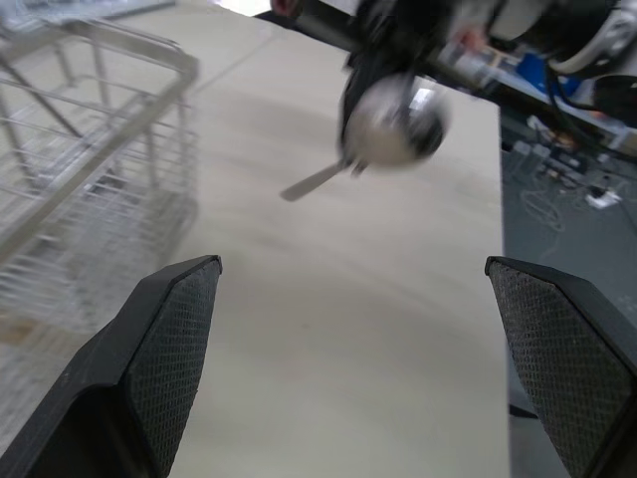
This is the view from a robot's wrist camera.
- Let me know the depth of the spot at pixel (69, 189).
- about 16.4 cm
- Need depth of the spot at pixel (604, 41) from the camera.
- about 28.5 cm
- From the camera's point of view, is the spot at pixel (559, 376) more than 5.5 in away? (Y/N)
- N
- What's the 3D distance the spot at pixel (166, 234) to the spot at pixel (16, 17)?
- about 34.9 cm
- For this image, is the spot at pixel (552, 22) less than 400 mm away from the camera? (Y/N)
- Y
